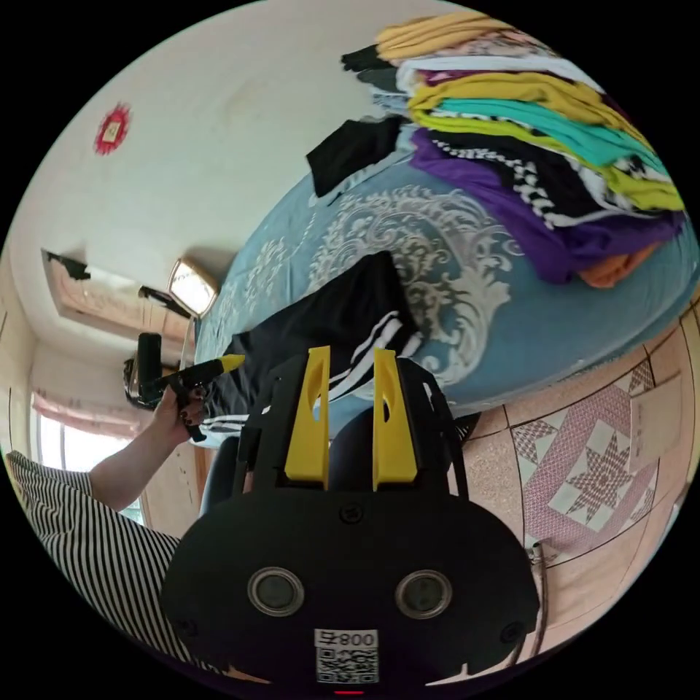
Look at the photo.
How far is the point at (196,500) from me, looking through this camera?
a: 66.4 cm
b: 435.2 cm
c: 124.2 cm
d: 232.5 cm
d
Q: distance between the point at (196,500) and the point at (281,304)?
a: 394.8 cm
b: 604.2 cm
a
What's the distance to the point at (281,304) from the camera position?
a: 30.2 cm
b: 8.5 cm
c: 16.0 cm
d: 57.0 cm
d
Estimate depth: the point at (387,184).
a: 20.3 cm
b: 39.9 cm
c: 5.3 cm
d: 10.4 cm
b
what is distance of the point at (330,266) to the camera
a: 45.5 cm
b: 74.6 cm
a
